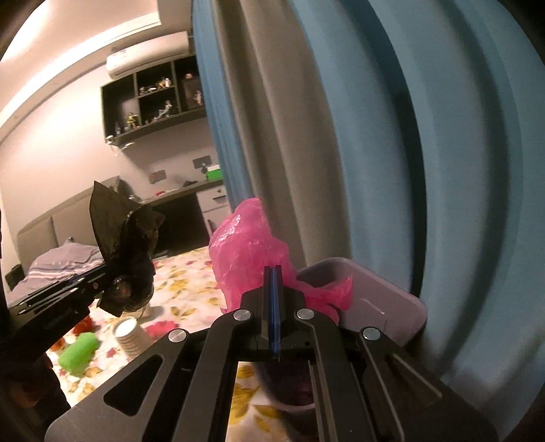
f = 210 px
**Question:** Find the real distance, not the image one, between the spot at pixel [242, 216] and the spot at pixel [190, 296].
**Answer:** Approx. 35.4 cm.

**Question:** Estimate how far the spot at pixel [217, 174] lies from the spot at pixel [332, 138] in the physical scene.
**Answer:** Approx. 146.8 cm.

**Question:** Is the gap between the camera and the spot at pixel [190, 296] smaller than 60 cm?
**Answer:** Yep.

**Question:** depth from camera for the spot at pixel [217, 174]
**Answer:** Approx. 166.7 cm.

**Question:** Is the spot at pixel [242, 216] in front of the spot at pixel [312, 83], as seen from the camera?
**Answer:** Yep.

